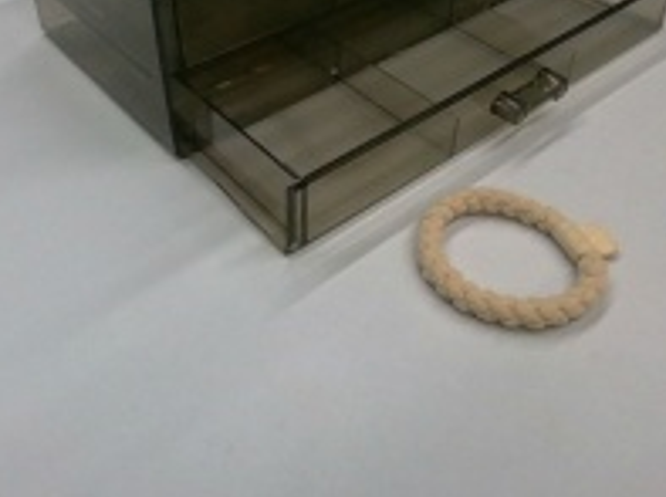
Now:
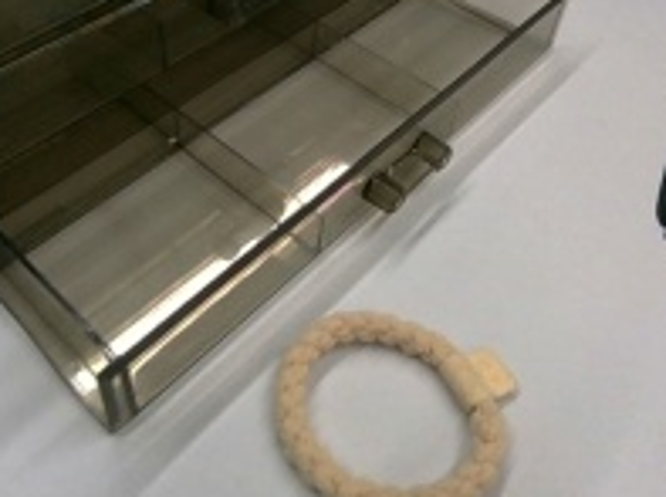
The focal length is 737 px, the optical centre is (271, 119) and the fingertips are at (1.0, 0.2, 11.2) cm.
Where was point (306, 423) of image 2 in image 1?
[442, 254]
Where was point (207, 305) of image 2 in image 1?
[368, 159]
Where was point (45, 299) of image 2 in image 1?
[237, 165]
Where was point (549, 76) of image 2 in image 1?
[659, 48]
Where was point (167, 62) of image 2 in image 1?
[335, 2]
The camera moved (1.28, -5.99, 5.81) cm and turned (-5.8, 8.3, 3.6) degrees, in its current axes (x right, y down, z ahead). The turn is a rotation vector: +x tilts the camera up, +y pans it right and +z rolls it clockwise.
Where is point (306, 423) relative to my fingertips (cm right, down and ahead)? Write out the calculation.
In image 1: (442, 254)
Lens distortion: small
Without the rotation = (442, 254) rotated by (5.8, -8.3, -3.6) degrees = (336, 168)
Parallax in y = 168 − 423 = -255 px
Pixels from centre = 168 − 119 = 49 px
Depth = (focal length × move down − pixels from centre × move ahead) ÷ parallax = (737 × (-5.99) − 49 × 5.81) ÷ (-255) = (-4414.63 − 284.69) ÷ (-255) = -4699.32 ÷ (-255) = 18.4 cm
Right of the camera = (x − centre x) × depth ÷ focal length = (306 − 271) × 18.4 ÷ 737 = 0.9 cm
Down from the camera = (y − centre y) × depth ÷ focal length = (423 − 119) × 18.4 ÷ 737 = 7.6 cm
Offset = (right, down, depth) − fingertips = (0.9, 7.6, 18.4) − (1.0, 0.2, 11.2) = (-0.1, 7.4, 7.2) cm
Between the fingers? no
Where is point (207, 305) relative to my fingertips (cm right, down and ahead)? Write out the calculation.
In image 1: (368, 159)
Lens distortion: small
Without the rotation = (368, 159) rotated by (5.8, -8.3, -3.6) degrees = (261, 81)
Parallax in y = 81 − 305 = -224 px
Pixels from centre = 81 − 119 = -38 px
Depth = (focal length × move down − pixels from centre × move ahead) ÷ parallax = (737 × (-5.99) − (-38) × 5.81) ÷ (-224) = (-4414.63 − (-220.78)) ÷ (-224) = -4193.85 ÷ (-224) = 18.7 cm
Right of the camera = (x − centre x) × depth ÷ focal length = (207 − 271) × 18.7 ÷ 737 = -1.6 cm
Down from the camera = (y − centre y) × depth ÷ focal length = (305 − 119) × 18.7 ÷ 737 = 4.7 cm
Offset = (right, down, depth) − fingertips = (-1.6, 4.7, 18.7) − (1.0, 0.2, 11.2) = (-2.6, 4.5, 7.5) cm
Between the fingers? no
